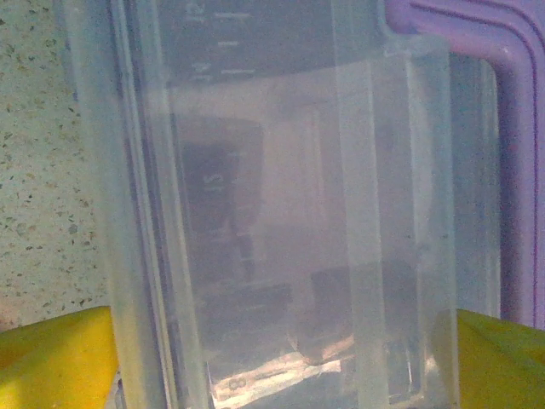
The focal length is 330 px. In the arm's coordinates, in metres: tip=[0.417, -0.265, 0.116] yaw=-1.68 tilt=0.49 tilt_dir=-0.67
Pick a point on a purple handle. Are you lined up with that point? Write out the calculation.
Purple handle: at (500, 31)
Going straight down, the gripper lands at: (229, 253)
Error right in the picture ≈ 0.053 m
Error up in the picture ≈ 0.078 m
Picture right, in the arm's axes = (cos(yaw), sin(yaw)) = (cos(-1.68), sin(-1.68)) = (-0.109, -0.994)
Picture up, in the arm's axes = (-sin(yaw), cos(yaw)) = (0.994, -0.109)
Move = error right × picture right + error up × picture up = 0.053 × (-0.109, -0.994) + 0.078 × (0.994, -0.109) = (0.072, -0.061) m
Target = tip + move = (0.417, -0.265) + (0.072, -0.061) = (0.489, -0.326) m
Distance to move = √(0.072² + (-0.061)²) = 0.094 m
Lined up (within 0.02 m)? 0.094 ≥ 0.02, so no
